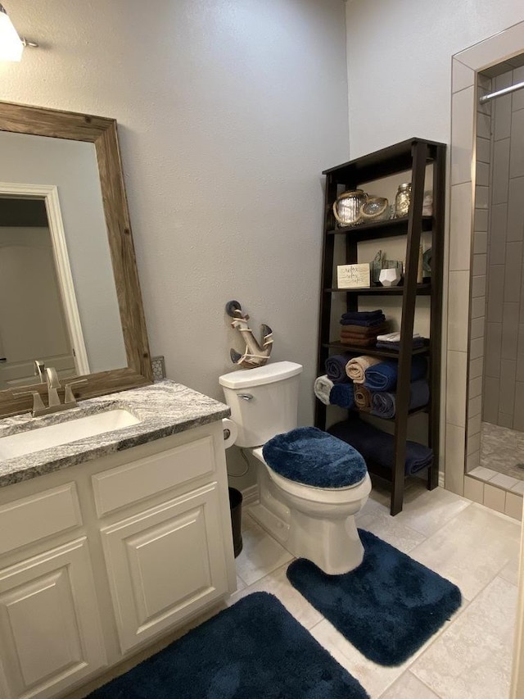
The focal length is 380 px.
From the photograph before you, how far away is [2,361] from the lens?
1366 millimetres

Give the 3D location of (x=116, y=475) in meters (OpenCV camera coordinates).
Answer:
(-0.42, 0.37, 1.10)

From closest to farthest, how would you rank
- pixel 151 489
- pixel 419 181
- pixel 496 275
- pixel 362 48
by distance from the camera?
pixel 151 489 → pixel 419 181 → pixel 362 48 → pixel 496 275

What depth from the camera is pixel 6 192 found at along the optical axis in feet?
4.41

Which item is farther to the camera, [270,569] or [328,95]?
[328,95]

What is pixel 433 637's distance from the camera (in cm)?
129

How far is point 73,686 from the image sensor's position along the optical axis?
114 centimetres

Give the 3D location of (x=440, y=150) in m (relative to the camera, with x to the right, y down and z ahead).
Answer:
(0.84, -0.94, 1.78)

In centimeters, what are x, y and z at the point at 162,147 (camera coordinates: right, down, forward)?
(-43, -86, 162)

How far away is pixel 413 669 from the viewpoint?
1.19 m

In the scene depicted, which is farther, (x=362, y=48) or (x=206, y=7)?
(x=362, y=48)

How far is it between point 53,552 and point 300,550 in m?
1.03

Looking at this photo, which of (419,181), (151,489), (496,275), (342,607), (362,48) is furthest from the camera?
(496,275)

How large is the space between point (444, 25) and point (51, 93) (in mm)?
1722

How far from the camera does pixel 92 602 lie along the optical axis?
1116 mm

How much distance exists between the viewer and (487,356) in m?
2.62

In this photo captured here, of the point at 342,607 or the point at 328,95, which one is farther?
the point at 328,95

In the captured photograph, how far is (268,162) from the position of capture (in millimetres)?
1935

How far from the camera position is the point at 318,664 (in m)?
1.22

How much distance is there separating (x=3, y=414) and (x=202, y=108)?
1515mm

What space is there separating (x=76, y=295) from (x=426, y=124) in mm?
1835

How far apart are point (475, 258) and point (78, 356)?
1.83 meters

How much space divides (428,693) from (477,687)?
0.50 feet
